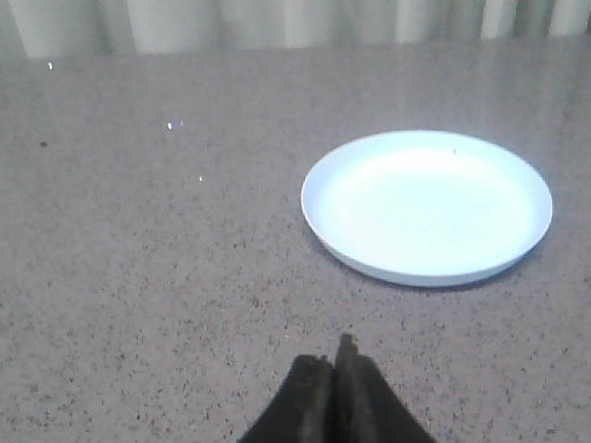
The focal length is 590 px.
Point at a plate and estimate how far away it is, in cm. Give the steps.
Position in the image: (420, 208)
Endpoints: (303, 208), (551, 208)
Span in the image = 551 - 303 = 248 px
Actual span: about 17.9 cm
Depth = focal length * actual span / span in the image = 590 * 17.9 / 248 = 42.6 cm
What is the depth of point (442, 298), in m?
0.390
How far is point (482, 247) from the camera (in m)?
0.424
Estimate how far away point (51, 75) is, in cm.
67.6
